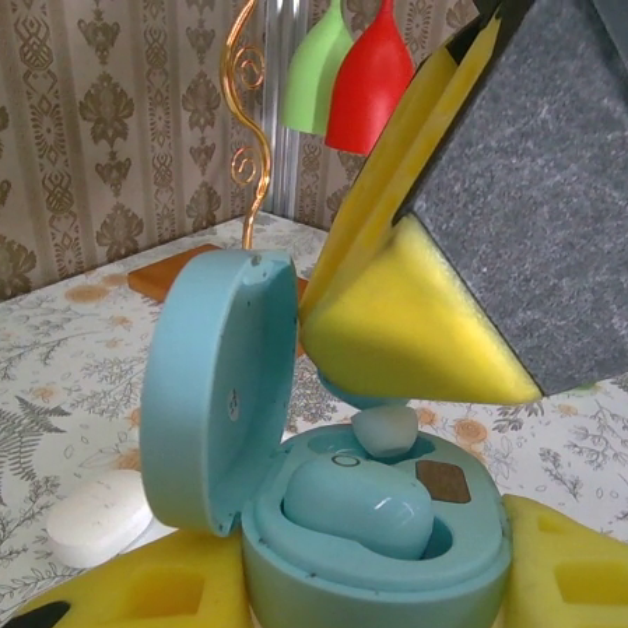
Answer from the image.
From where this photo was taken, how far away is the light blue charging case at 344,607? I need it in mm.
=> ~62 mm
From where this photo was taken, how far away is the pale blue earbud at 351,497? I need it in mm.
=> ~71 mm
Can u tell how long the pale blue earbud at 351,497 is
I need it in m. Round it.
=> ~0.02 m
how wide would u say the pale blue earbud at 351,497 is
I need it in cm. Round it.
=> ~1 cm
